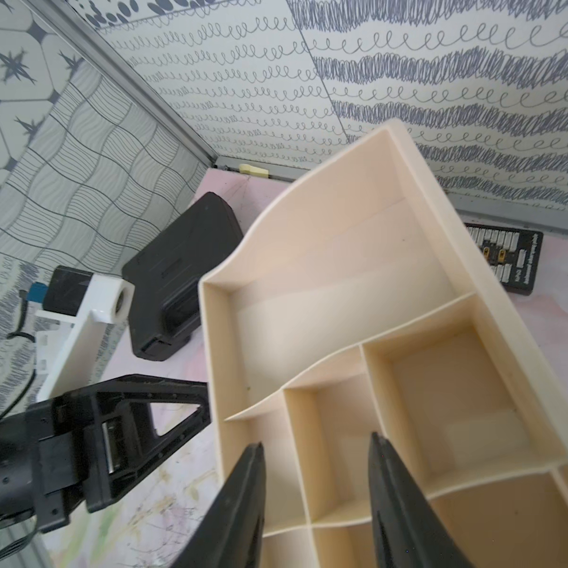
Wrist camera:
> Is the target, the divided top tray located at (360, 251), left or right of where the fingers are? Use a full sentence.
In the photo, the divided top tray located at (360, 251) is found to the right of the gripper.
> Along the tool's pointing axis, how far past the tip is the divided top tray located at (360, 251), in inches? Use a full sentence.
Projected onto the approach axis, the distance from the fingertips to the divided top tray located at (360, 251) comes to 4.8 inches.
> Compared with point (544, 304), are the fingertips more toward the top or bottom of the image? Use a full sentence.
The fingertips are nearer the bottom of the image than point (544, 304).
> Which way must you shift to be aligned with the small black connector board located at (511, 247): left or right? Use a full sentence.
For alignment with the small black connector board located at (511, 247), the direction of travel is right.
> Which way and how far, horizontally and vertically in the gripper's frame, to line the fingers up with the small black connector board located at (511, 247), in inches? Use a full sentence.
In the tool frame, pointing the fingers straight at the small black connector board located at (511, 247) calls for a shift of 8.8 inches to the right and 1.7 inches down.
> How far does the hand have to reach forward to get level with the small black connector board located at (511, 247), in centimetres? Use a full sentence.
Along the gripper's pointing direction, the small black connector board located at (511, 247) lies ahead of the fingertips by 27.7 centimetres.
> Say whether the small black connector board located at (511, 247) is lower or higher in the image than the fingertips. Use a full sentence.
In the image, the small black connector board located at (511, 247) appears higher than the fingertips.
